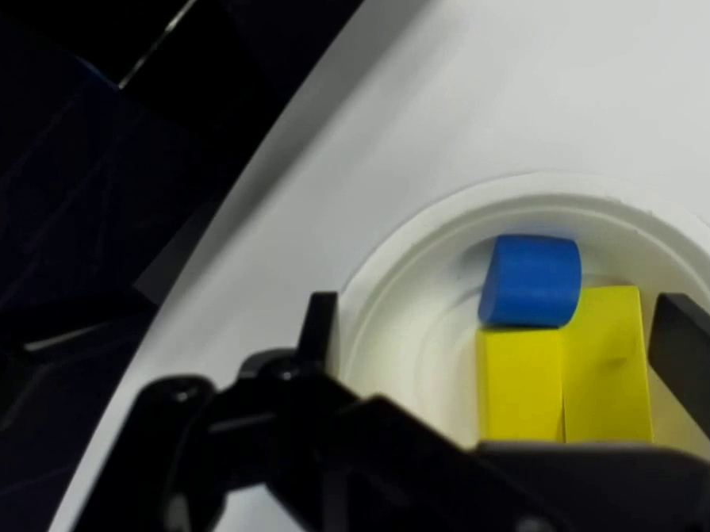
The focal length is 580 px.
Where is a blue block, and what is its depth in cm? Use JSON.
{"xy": [529, 281], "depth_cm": 20.6}
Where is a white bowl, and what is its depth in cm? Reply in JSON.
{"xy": [546, 188], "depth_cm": 18.4}
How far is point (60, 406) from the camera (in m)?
0.95
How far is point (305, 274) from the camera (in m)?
0.23
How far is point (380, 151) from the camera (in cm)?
23.2
